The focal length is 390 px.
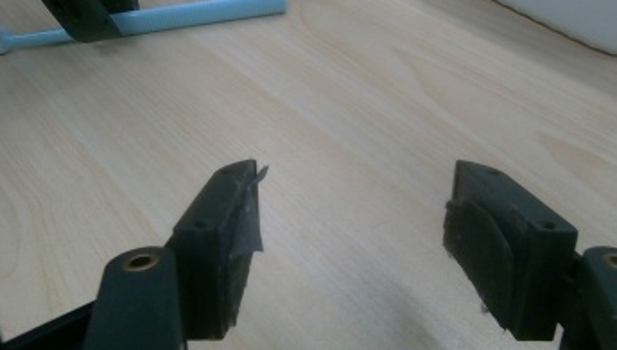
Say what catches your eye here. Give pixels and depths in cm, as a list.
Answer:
- toothbrush (199, 9): 22.3 cm

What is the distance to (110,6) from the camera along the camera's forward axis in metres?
0.219

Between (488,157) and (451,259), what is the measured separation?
0.052 metres

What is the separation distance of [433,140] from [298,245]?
76mm

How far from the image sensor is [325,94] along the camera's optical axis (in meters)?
0.191

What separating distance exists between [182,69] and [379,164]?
0.386ft

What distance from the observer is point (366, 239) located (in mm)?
148

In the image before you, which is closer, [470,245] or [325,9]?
[470,245]

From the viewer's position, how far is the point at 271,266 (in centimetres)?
14.4

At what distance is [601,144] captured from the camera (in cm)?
16.6

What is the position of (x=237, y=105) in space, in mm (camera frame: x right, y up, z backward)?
(-34, 34, -190)

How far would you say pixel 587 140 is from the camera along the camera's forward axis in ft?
0.549

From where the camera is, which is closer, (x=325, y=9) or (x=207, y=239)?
(x=207, y=239)

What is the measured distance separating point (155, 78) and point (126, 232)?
8.9cm

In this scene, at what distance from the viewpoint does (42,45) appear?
0.224 m

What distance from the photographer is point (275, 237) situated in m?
0.150

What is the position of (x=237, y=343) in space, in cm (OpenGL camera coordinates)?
(-2.3, -5.5, -13.0)
